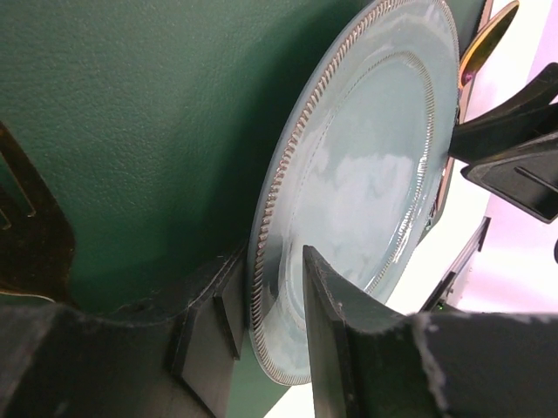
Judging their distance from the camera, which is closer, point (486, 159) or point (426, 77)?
point (426, 77)

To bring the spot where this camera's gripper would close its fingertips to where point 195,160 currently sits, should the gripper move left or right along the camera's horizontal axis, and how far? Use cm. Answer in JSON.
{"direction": "left", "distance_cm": 2.5}

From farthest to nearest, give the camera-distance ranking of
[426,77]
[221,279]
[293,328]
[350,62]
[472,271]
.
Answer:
[472,271], [426,77], [293,328], [350,62], [221,279]

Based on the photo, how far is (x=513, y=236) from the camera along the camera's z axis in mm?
731

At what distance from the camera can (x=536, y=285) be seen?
0.74 metres

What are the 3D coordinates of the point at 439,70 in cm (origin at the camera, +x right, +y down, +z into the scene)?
(9.4, -8.5, 20.2)

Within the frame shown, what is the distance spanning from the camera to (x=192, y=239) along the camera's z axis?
0.420ft

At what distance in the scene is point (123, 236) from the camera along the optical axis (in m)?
0.11

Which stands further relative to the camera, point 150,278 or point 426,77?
point 426,77

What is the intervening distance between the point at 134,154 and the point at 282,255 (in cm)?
7.0

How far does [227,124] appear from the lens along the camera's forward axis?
12.1cm

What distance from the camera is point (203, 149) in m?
0.12

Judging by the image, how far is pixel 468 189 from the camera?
18.58 inches

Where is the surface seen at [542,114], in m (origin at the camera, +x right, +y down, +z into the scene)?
(0.218, -0.082, 0.283)

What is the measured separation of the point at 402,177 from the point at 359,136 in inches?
3.28

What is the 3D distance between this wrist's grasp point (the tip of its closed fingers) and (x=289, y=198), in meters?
0.03

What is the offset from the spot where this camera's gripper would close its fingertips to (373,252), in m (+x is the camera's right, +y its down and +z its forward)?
(0.072, 0.013, 0.105)

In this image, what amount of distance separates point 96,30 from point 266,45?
2.29 inches

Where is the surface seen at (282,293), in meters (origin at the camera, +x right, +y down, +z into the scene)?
(0.000, 0.037, 0.156)

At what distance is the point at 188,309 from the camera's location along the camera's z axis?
0.248 feet

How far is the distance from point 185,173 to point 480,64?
0.26m

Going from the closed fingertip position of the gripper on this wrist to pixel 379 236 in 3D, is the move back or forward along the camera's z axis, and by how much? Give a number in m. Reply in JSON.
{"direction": "forward", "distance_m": 0.102}

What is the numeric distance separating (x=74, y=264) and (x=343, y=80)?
11.2 centimetres

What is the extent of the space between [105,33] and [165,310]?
0.225ft

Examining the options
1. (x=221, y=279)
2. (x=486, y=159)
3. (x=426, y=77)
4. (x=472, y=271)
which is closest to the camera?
(x=221, y=279)

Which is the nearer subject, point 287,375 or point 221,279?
point 221,279

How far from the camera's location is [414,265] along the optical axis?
1.280ft
